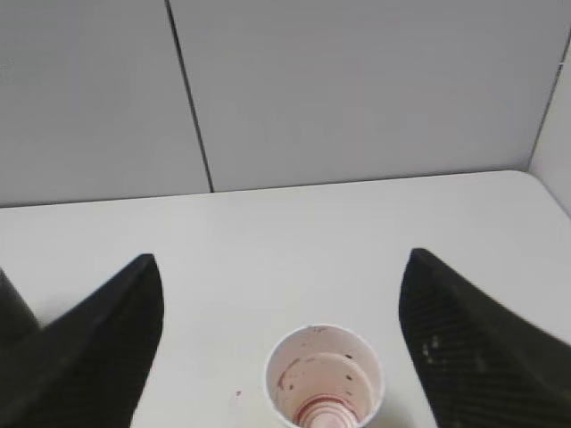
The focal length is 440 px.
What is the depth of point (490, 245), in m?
0.443
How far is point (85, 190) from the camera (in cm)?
54.4
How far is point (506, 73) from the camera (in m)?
0.461
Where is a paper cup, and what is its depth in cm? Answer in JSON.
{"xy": [324, 378], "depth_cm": 30.8}
